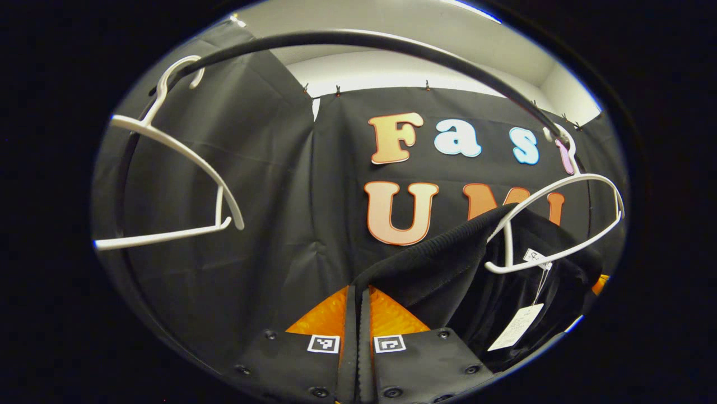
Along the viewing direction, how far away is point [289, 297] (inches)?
25.8 in

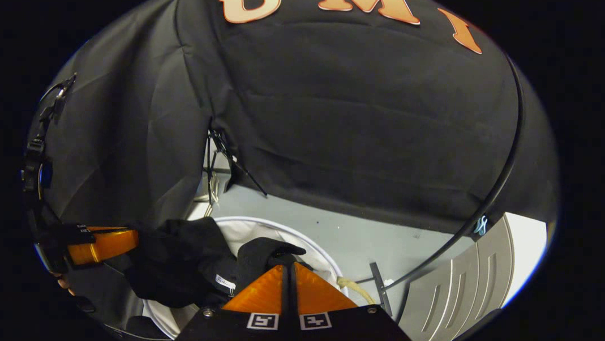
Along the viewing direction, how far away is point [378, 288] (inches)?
23.6 in

